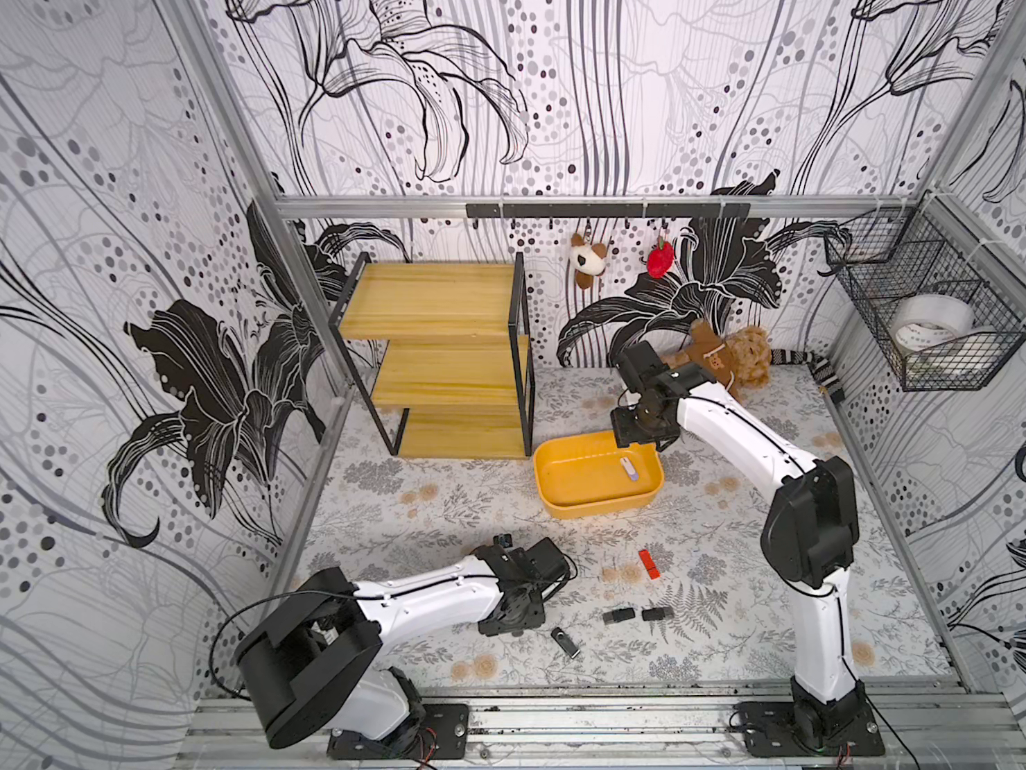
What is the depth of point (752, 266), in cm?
107.7
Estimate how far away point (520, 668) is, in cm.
81.6
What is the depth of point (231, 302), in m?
0.847
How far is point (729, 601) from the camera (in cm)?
87.7
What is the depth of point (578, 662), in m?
0.817
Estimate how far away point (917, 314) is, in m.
0.752
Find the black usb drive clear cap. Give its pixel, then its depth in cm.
(609, 618), 86.1 cm
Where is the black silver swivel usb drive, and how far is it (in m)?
(569, 647), 0.828 m
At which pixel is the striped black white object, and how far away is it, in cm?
(821, 368), 123.1 cm
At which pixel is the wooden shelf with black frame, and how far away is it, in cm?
(457, 336), 80.7 cm
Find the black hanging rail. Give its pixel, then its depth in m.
(728, 211), 0.928 m
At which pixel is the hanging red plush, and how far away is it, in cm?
(661, 259), 96.3 cm
